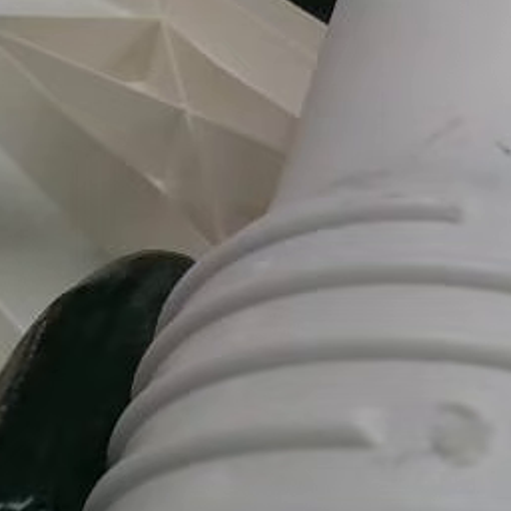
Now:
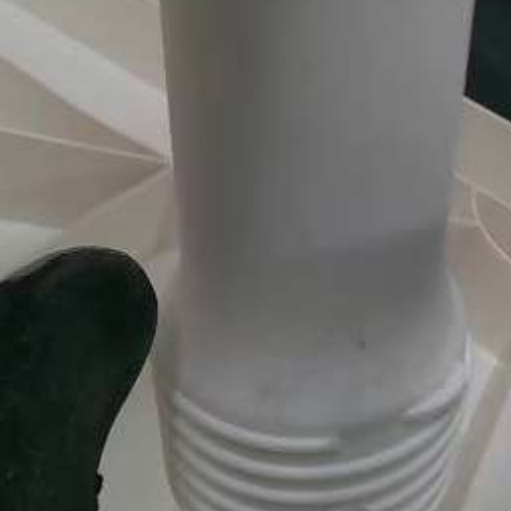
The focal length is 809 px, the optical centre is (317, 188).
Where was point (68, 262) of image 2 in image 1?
on the gripper
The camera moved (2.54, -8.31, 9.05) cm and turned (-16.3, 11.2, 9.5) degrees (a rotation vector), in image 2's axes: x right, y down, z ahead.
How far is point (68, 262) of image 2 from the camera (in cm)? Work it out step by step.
Match in image 1: it moves with the camera, so can't triangulate
Depth by eye ≈ 8.5 cm
